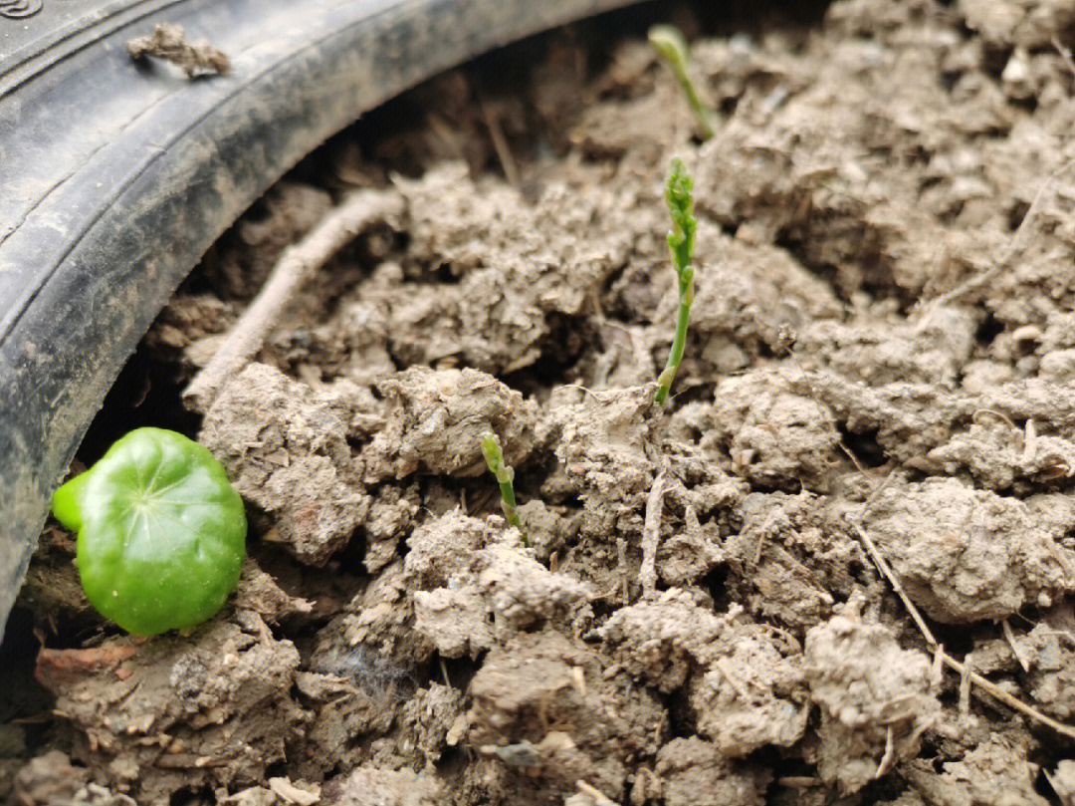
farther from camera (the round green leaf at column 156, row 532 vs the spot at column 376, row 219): the spot at column 376, row 219
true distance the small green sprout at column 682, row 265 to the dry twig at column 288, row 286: 9.9 cm
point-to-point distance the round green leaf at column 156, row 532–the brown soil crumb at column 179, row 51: 12.1 cm
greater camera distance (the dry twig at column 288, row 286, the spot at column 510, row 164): the spot at column 510, row 164
